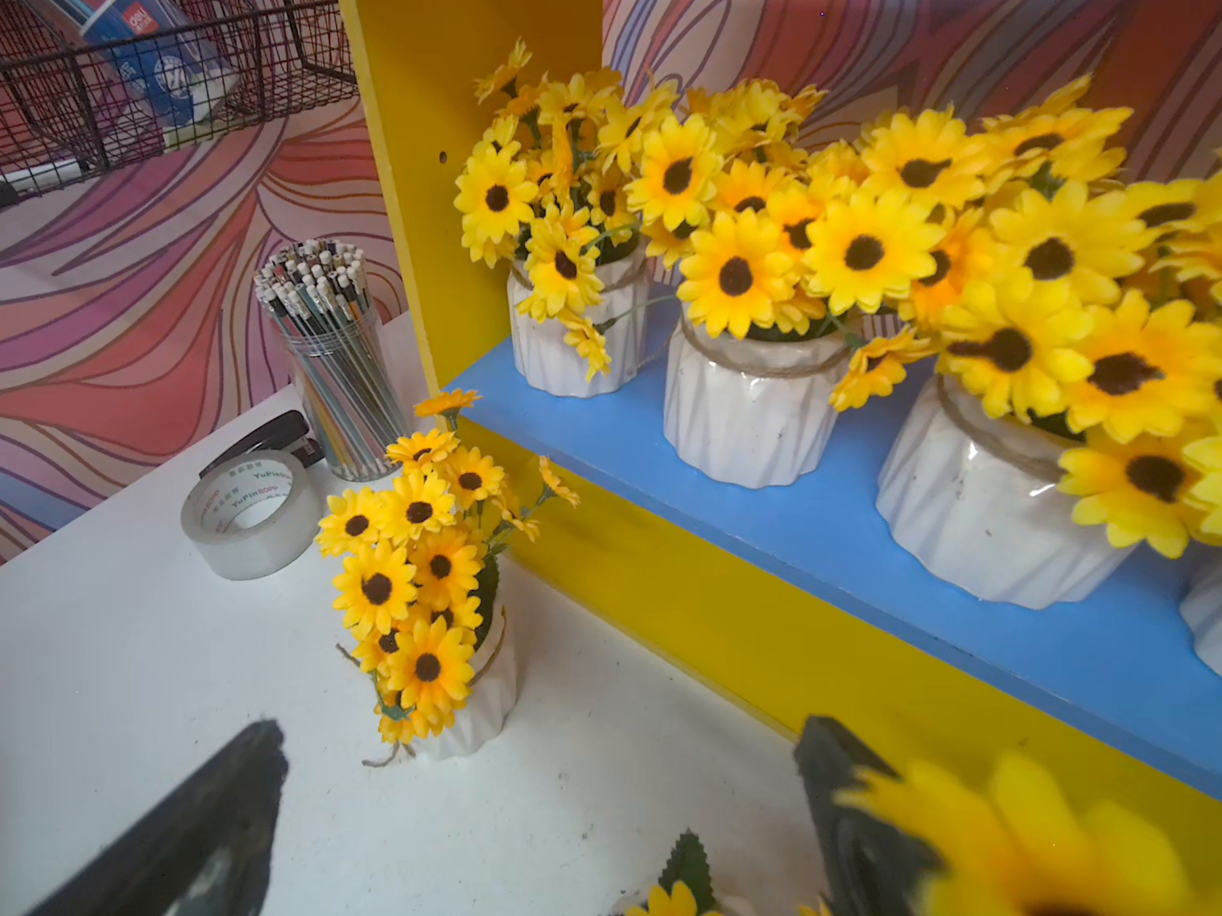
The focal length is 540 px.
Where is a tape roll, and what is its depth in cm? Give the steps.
Pixel: (258, 480)
Edge pixels: (218, 466), (290, 562)
Size in the image = √((290 - 218)² + (562 - 466)²) = 120 px
Actual size ≈ 10.8 cm
Distance from the camera = focal length × actual size / size in the image = 540 × 10.8 / 120 = 48.6 cm
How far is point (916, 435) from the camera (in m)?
0.239
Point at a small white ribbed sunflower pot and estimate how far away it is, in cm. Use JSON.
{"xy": [971, 504], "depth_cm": 21.8}
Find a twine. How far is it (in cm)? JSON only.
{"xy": [982, 436], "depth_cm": 20.9}
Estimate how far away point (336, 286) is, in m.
0.405
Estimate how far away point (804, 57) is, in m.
0.475
